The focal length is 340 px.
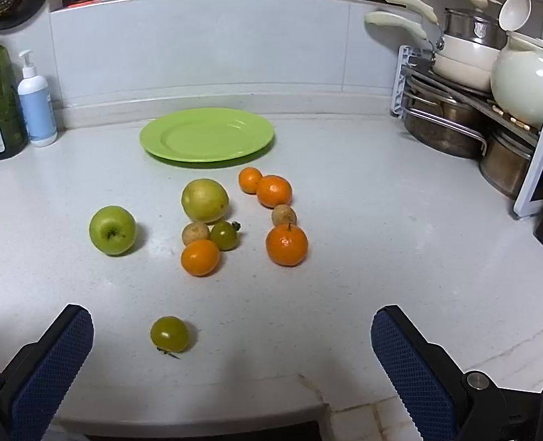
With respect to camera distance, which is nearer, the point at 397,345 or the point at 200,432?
the point at 397,345

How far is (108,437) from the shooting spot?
0.638ft

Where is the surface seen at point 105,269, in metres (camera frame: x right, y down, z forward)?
(-0.165, 0.051, 0.308)

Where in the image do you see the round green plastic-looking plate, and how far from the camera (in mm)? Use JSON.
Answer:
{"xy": [207, 133], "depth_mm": 567}

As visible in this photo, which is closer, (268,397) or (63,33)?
(268,397)

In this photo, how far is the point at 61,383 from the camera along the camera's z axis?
76 mm

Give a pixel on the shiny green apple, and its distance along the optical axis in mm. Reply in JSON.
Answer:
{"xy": [112, 230], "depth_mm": 304}

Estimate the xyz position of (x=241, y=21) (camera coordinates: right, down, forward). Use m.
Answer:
(-0.048, -0.377, 0.562)

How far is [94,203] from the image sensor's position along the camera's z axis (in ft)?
1.296

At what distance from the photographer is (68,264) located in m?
0.306

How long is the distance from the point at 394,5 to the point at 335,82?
0.250m

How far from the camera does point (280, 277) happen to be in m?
0.323

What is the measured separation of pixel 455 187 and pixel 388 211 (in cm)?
16.9

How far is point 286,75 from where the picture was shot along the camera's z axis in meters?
0.649

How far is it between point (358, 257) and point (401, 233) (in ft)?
0.251

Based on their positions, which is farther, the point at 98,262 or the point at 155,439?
the point at 98,262

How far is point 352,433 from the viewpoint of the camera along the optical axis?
0.662 ft

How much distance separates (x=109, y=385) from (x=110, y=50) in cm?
58.5

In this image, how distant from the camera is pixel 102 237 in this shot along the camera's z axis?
0.299m
